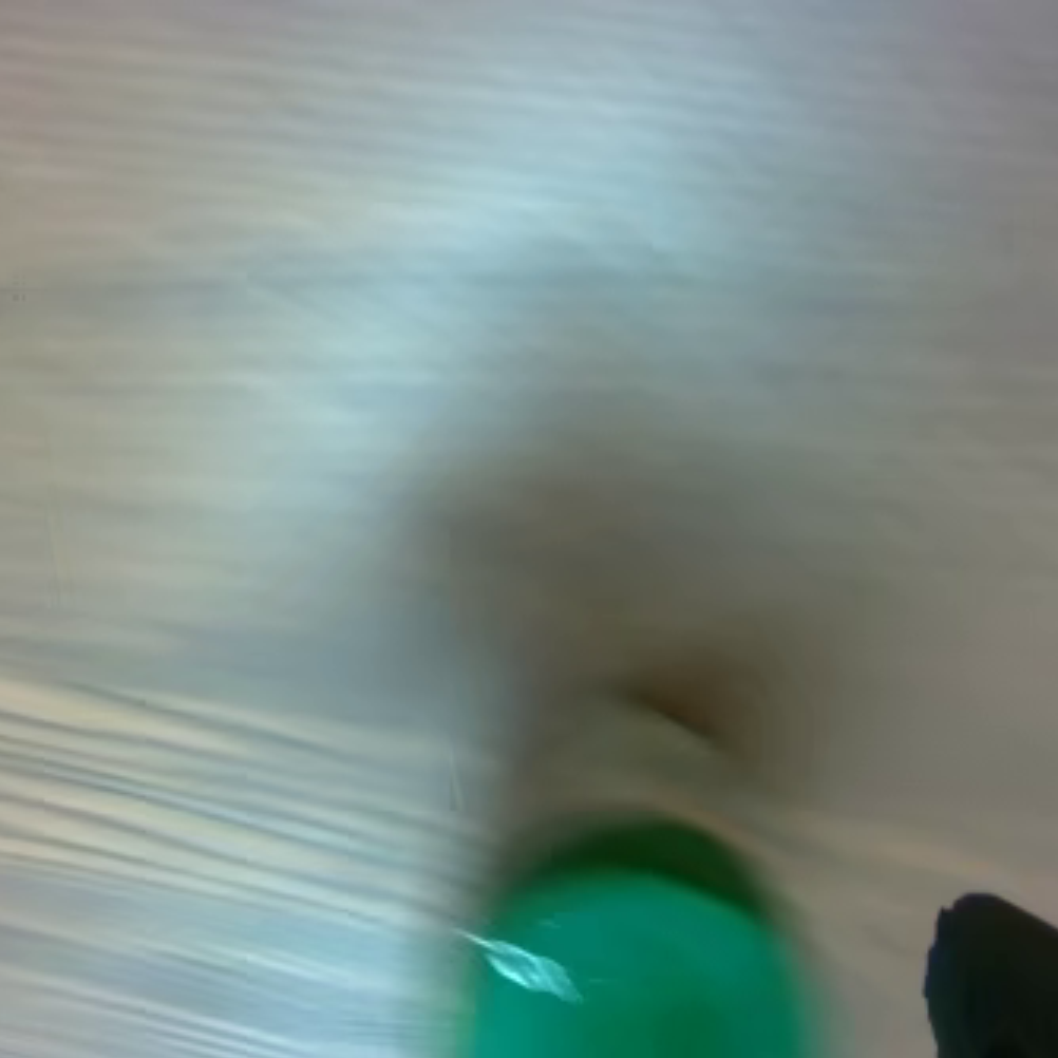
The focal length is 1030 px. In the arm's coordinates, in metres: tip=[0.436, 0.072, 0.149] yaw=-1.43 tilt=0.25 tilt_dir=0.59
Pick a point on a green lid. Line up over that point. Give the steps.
Green lid: pixel (644, 1027)
Going straight down, the gripper lands at: (514, 583)
Offset right in the image ≈ 0.027 m
Offset up in the image ≈ -0.055 m
Image right, in the arm's axes = (cos(yaw), sin(yaw)) = (cos(-1.43), sin(-1.43)) = (0.140, -0.990)
Image up, in the arm's axes = (-sin(yaw), cos(yaw)) = (0.990, 0.140)
Move = offset right × image right + offset up × image up = 0.027 × (0.140, -0.990) + (-0.055) × (0.990, 0.140) = (-0.051, -0.034) m
Target = tip + move = (0.436, 0.072) + (-0.051, -0.034) = (0.385, 0.038) m
Distance to move = √((-0.051)² + (-0.034)²) = 0.061 m
Lined up before the move (within 0.02 m)? 0.061 ≥ 0.02, so no
